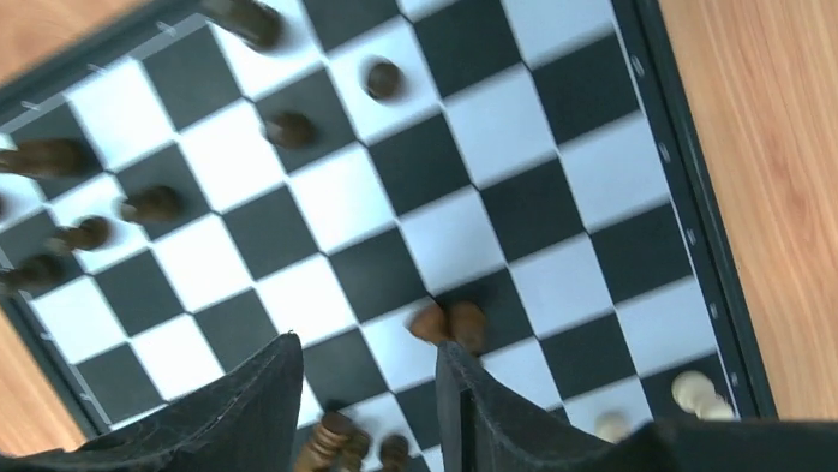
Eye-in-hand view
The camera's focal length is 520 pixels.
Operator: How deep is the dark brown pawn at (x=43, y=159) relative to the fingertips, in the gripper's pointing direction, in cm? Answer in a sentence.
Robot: Only counting the approach direction, the dark brown pawn at (x=43, y=159) is forward of the fingertip plane by 9 centimetres.
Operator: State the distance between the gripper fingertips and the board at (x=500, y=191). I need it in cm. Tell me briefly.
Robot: Distance from the fingertips to the board at (x=500, y=191): 10 centimetres.
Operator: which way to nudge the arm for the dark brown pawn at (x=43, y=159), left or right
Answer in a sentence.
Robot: The side of the gripper that the dark brown pawn at (x=43, y=159) is on is the left.
